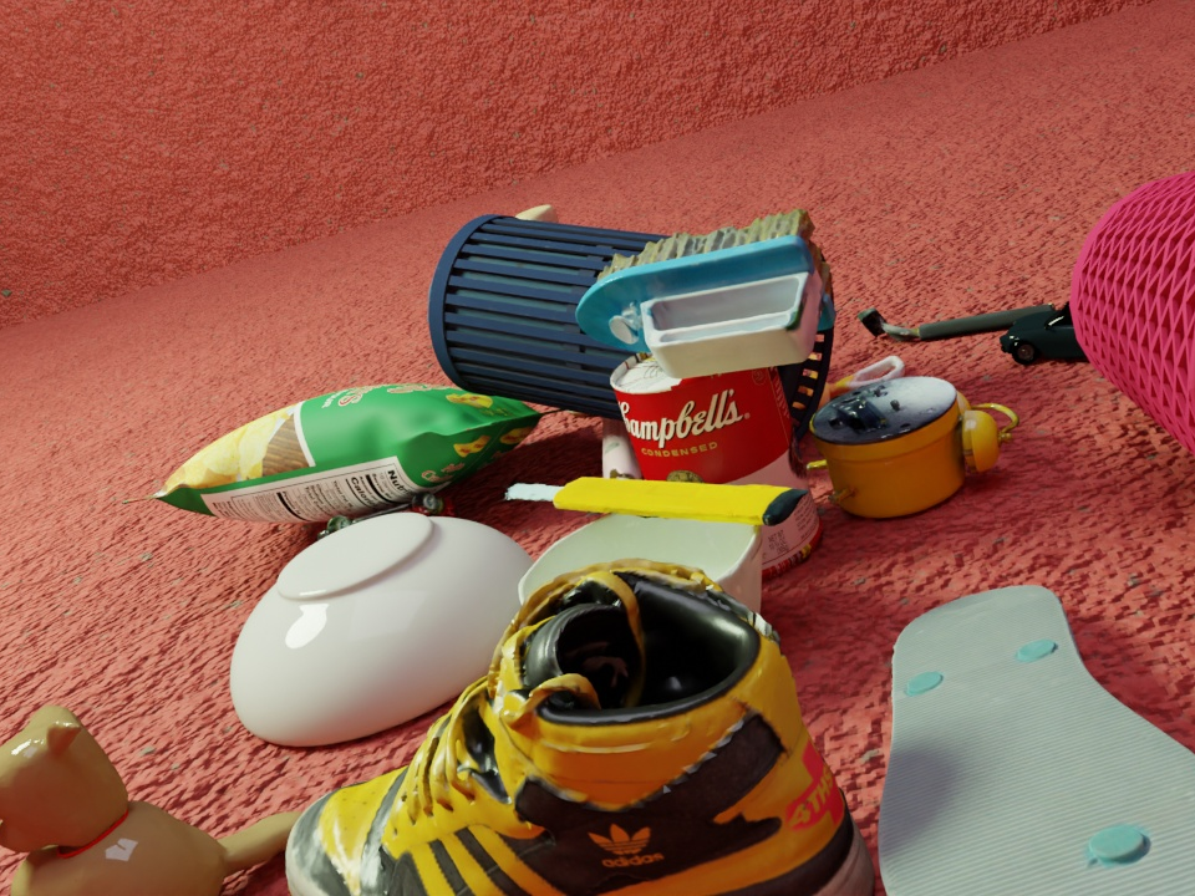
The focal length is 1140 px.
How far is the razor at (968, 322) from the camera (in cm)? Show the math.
Opposite edges: (857, 315), (1052, 311)
Actual span across the view ≈ 14.6 cm
Apparent span = √((1052 - 857)² + (315 - 311)²) = 195 px
Distance from the camera = focal length × actual span / apparent span = 1140 × 14.6 / 195 = 85.4 cm
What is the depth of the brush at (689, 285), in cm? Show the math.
Opposite edges: (576, 321), (829, 270)
Actual span across the view ≈ 12.8 cm
Apparent span = √((829 - 576)² + (321 - 270)²) = 258 px
Distance from the camera = focal length × actual span / apparent span = 1140 × 12.8 / 258 = 56.6 cm
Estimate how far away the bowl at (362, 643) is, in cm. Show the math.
Opposite edges: (230, 687), (531, 557)
Actual span across the view ≈ 18.1 cm
Apparent span = √((531 - 230)² + (687 - 557)²) = 328 px
Distance from the camera = focal length × actual span / apparent span = 1140 × 18.1 / 328 = 62.9 cm
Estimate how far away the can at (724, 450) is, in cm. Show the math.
Opposite edges: (606, 473), (802, 473)
Actual span across the view ≈ 10.5 cm
Apparent span = 802 - 606 = 196 px
Distance from the camera = focal length × actual span / apparent span = 1140 × 10.5 / 196 = 61.1 cm
